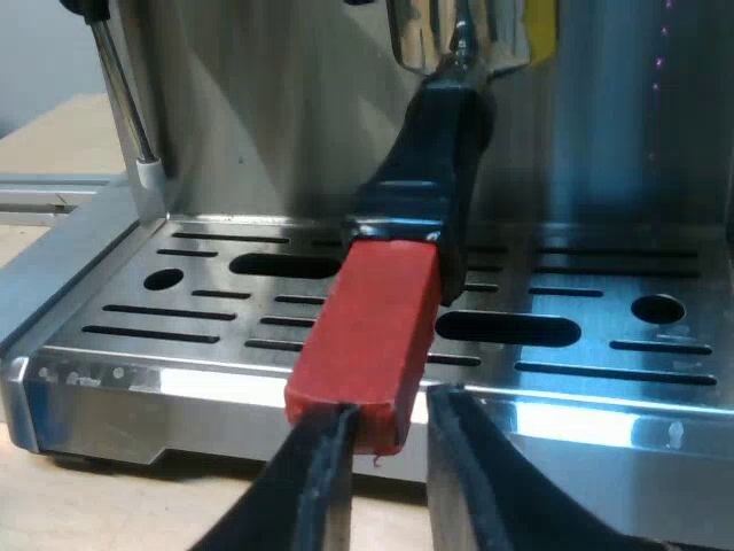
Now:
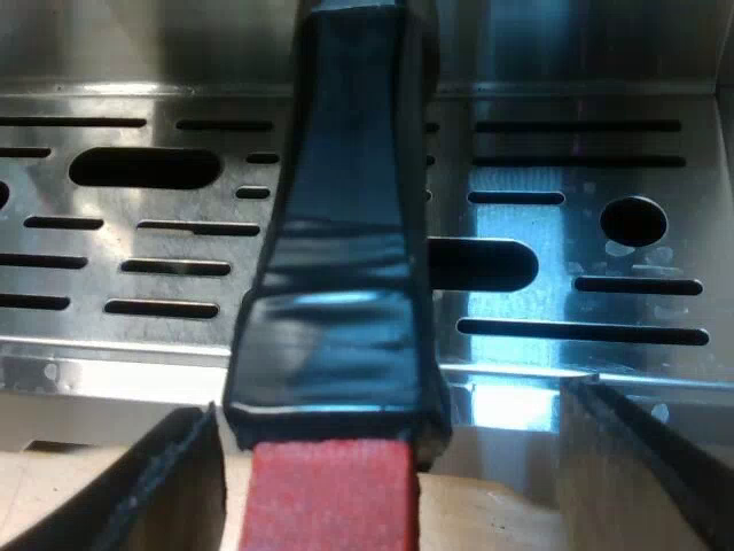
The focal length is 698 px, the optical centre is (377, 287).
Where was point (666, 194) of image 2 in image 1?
[685, 294]
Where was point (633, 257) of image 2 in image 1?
[657, 330]
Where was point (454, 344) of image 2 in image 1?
[510, 377]
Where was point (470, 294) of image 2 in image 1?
[525, 347]
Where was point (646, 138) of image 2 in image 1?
[670, 260]
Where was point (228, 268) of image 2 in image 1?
hidden
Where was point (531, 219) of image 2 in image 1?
[576, 305]
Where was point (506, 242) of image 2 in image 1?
[556, 318]
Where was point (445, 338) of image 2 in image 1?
[504, 373]
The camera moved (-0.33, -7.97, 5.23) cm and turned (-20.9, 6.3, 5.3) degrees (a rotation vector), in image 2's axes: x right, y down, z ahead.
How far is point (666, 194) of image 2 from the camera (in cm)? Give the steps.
In image 1: (685, 294)
Lens distortion: small
Without the rotation = (685, 294) rotated by (20.9, -6.3, -5.3) degrees = (602, 7)
Parallax in y = 7 - 194 = -187 px
Pixels from centre = 7 - 287 = -280 px
Depth = (focal length × move down - pixels from centre × move ahead) / parallax = (698 × (-7.97) - (-280) × 5.23) / (-187) = (-5563.06 - (-1464.4)) / (-187) = -4098.66 / (-187) = 21.9 cm
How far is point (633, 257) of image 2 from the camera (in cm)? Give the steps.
In image 1: (657, 330)
Lens distortion: small
Without the rotation = (657, 330) rotated by (20.9, -6.3, -5.3) degrees = (573, 48)
Parallax in y = 48 - 257 = -209 px
Pixels from centre = 48 - 287 = -239 px
Depth = (focal length × move down - pixels from centre × move ahead) / parallax = (698 × (-7.97) - (-239) × 5.23) / (-209) = (-5563.06 - (-1249.97)) / (-209) = -4313.09 / (-209) = 20.6 cm
